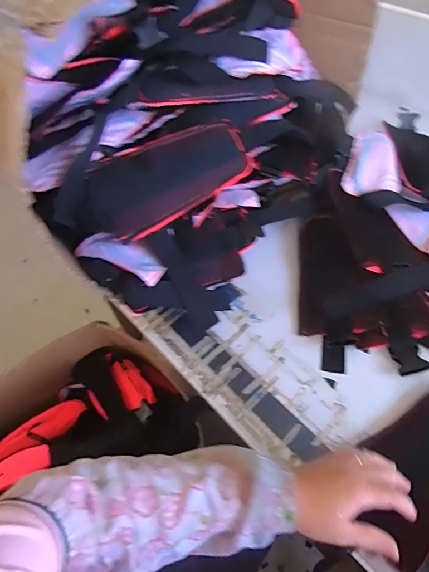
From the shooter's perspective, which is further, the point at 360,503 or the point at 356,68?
the point at 356,68

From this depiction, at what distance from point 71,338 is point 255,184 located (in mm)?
549

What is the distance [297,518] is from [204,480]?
9.7 centimetres

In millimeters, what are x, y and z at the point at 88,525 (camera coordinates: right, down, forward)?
(-103, 199, 344)

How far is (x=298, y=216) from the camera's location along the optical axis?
0.742 m

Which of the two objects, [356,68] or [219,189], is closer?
[219,189]

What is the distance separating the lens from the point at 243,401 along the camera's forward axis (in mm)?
594

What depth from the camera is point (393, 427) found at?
1.748ft

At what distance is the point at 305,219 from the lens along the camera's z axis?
0.733 m

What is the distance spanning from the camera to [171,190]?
601 mm

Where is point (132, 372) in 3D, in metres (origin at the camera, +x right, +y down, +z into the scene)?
(-0.196, 0.209, 0.986)

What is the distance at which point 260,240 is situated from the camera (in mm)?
736

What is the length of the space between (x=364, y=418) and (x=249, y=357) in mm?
188

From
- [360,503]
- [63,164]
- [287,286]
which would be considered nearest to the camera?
[360,503]

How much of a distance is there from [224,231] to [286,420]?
32.8cm

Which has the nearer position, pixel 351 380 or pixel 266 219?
pixel 351 380

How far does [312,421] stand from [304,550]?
0.717m

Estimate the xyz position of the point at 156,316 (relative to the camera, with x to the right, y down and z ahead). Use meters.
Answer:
(-0.097, 0.052, 0.693)

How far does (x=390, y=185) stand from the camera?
71.6 cm

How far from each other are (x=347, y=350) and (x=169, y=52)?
0.553 metres

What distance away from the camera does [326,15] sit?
73.0cm

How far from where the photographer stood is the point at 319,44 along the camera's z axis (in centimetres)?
78.5

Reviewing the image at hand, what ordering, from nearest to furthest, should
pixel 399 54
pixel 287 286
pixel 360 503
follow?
pixel 360 503 → pixel 287 286 → pixel 399 54
